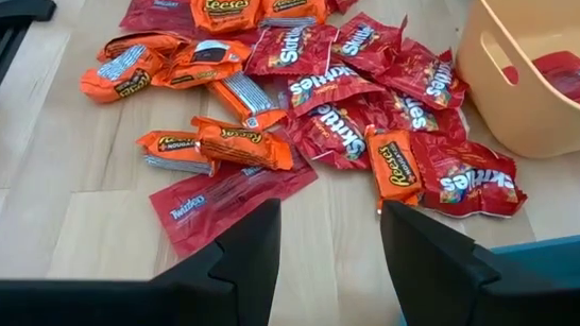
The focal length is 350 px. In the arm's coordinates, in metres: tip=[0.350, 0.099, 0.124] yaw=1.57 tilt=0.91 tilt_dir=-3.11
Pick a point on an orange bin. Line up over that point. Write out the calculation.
Orange bin: at (506, 108)
Spot straight below the gripper: (325, 284)
Gap right in the image ≈ 0.133 m
Gap up in the image ≈ 0.113 m
Image right, in the arm's axes = (cos(yaw), sin(yaw)) = (cos(1.57), sin(1.57)) = (0.001, 1.000)
Image up, in the arm's axes = (-sin(yaw), cos(yaw)) = (-1.000, 0.001)
Move = gap right * image right + gap up * image up = 0.133 * (0.001, 1.000) + 0.113 * (-1.000, 0.001) = (-0.113, 0.133) m
Goal = tip + move = (0.350, 0.099) + (-0.113, 0.133) = (0.237, 0.232) m
Distance to move = sqrt((-0.113)^2 + 0.133^2) = 0.175 m
Already lined up (within 0.02 m)? 0.175 >= 0.02, so no
